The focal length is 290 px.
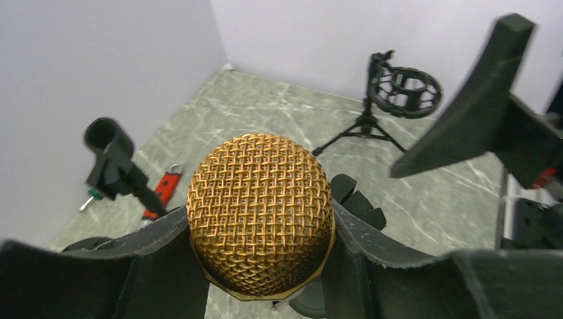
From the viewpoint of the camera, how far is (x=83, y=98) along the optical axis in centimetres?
51.3

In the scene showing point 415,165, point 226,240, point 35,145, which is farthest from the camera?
point 35,145

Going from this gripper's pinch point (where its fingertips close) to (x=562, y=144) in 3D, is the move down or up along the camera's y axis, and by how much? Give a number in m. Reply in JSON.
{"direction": "up", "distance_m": 0.027}

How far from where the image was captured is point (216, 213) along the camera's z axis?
0.09 metres

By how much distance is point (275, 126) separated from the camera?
64.7 cm

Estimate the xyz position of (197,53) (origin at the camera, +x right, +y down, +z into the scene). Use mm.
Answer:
(-210, -272, 721)

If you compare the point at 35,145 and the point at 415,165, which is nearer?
the point at 415,165

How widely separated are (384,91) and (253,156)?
37.3cm

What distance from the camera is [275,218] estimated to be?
0.298ft

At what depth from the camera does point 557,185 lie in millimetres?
175

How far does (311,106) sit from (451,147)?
0.49 meters

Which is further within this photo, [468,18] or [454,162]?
[468,18]

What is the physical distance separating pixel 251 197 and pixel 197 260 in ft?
0.10

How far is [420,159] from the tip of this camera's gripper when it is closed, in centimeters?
12.6

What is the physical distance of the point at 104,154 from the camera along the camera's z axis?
1.055 ft

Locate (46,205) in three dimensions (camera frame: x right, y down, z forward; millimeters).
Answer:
(-420, 79, 507)

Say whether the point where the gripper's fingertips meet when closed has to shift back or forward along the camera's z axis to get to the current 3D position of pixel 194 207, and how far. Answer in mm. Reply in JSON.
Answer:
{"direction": "back", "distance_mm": 52}

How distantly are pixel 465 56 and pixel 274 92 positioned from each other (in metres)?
0.41

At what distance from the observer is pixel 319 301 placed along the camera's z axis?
0.41 meters

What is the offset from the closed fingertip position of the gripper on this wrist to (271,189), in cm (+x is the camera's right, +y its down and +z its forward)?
(0.3, -0.8, -5.4)

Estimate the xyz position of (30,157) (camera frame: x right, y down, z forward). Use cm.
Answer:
(-41.2, -0.7, 46.6)

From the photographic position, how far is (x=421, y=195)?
1.663 feet

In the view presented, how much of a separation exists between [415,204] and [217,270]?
1.573 feet

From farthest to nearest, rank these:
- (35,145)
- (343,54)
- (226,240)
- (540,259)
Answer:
(343,54), (35,145), (226,240), (540,259)

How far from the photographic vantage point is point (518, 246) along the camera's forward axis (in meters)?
0.43

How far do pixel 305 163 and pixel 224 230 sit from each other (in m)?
0.04

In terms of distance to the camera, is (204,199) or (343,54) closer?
(204,199)
